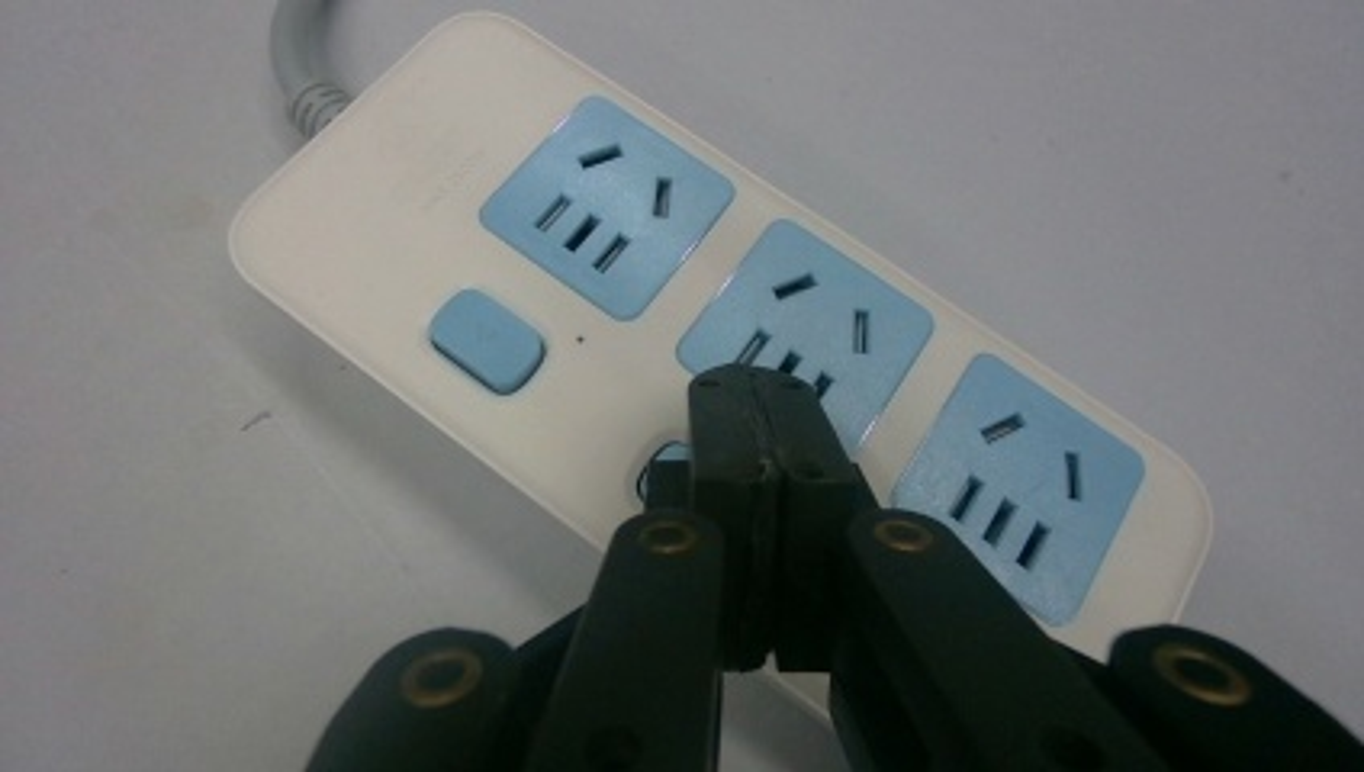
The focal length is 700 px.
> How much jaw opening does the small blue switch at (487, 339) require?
13 millimeters
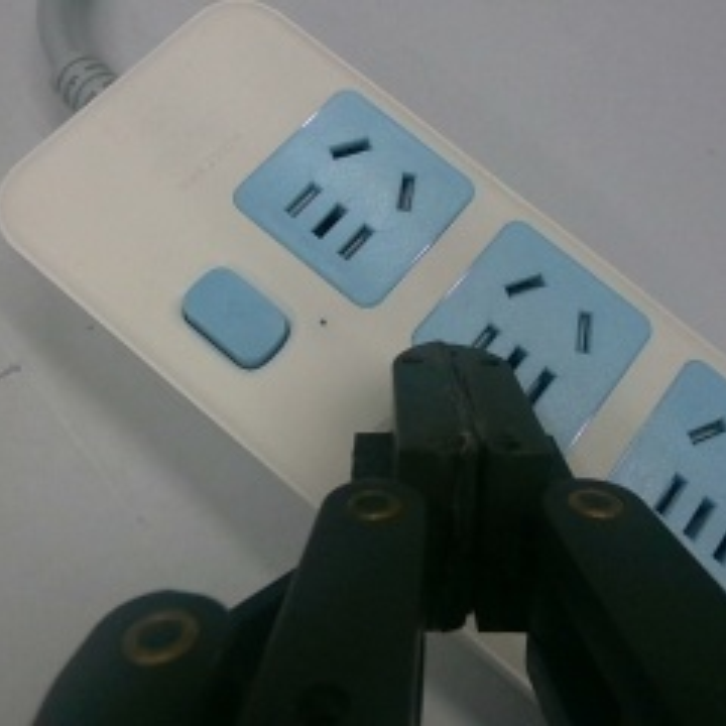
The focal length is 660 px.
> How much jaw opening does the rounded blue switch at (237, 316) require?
12 millimeters
